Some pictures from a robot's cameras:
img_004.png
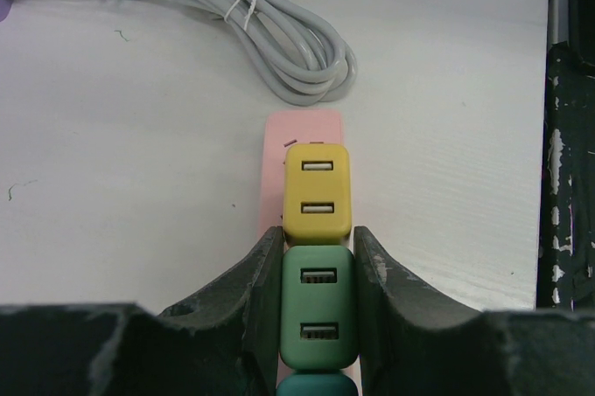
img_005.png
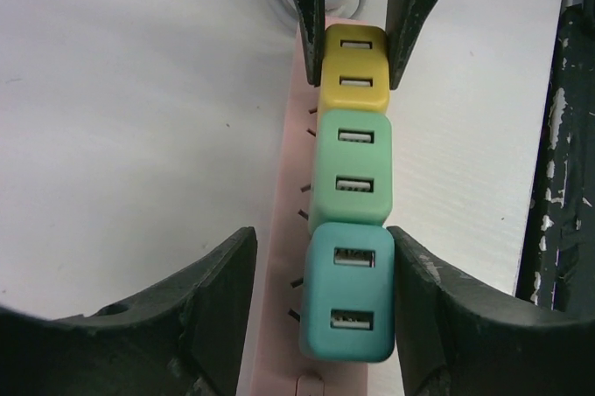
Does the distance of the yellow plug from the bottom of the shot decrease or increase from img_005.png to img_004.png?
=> decrease
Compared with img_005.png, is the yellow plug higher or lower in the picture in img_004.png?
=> lower
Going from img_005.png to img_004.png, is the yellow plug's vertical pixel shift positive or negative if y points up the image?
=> negative
